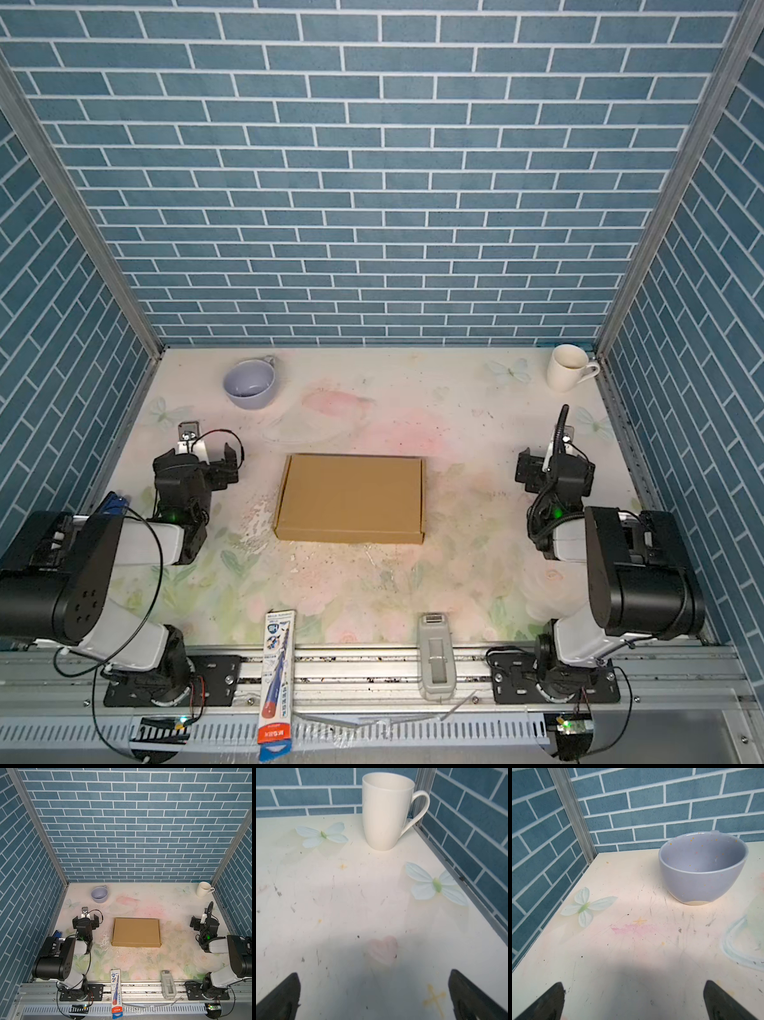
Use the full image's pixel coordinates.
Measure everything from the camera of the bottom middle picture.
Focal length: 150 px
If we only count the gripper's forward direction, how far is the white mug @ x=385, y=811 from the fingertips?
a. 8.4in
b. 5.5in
a
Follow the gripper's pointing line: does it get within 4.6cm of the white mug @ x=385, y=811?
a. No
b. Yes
a
